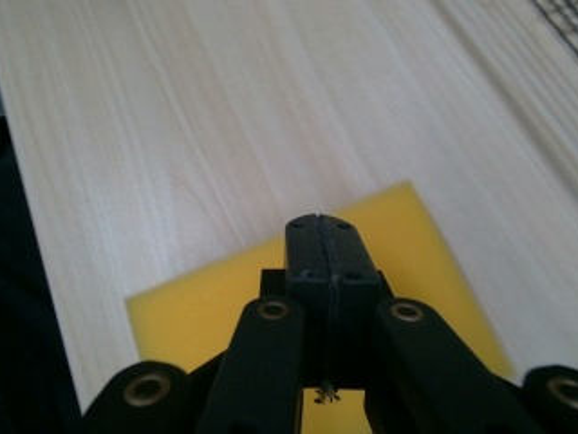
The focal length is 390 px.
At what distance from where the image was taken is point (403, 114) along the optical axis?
0.572 ft

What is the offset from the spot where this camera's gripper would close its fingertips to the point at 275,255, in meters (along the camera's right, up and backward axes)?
(-0.011, -0.010, -0.051)

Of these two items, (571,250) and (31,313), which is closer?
(571,250)

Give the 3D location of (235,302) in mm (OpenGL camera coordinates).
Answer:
(-22, -35, -161)

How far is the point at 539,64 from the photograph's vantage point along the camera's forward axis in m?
0.17

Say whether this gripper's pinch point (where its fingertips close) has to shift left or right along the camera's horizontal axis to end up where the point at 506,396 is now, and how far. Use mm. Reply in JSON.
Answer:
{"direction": "right", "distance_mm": 23}

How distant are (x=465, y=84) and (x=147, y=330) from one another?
0.17 m

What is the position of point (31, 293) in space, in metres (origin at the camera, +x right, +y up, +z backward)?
(-0.154, -0.046, -0.228)

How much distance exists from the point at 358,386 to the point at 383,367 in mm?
10

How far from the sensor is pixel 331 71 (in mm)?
184

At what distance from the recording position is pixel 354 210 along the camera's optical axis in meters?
0.17

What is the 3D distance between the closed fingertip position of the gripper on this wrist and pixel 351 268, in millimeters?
33

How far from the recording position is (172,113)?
7.35 inches

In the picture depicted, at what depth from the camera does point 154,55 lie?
19.7 cm

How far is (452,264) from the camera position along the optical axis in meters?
0.16

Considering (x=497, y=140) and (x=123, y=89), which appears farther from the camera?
(x=123, y=89)

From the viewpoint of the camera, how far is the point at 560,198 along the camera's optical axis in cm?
15.9

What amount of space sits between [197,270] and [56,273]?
0.07 m

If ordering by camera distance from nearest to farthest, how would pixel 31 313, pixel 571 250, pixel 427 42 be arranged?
1. pixel 571 250
2. pixel 427 42
3. pixel 31 313

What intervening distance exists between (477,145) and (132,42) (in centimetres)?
17.5

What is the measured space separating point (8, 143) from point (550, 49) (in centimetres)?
35.0

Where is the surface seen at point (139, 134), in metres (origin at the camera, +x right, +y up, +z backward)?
(-0.071, 0.039, -0.185)

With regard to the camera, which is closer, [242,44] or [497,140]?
[497,140]

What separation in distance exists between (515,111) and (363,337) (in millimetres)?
142

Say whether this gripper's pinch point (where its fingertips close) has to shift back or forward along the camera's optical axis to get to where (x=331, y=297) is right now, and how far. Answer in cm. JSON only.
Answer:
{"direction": "back", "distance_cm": 3.6}

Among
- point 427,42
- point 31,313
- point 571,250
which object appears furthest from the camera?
point 31,313

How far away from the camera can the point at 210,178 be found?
0.577 ft
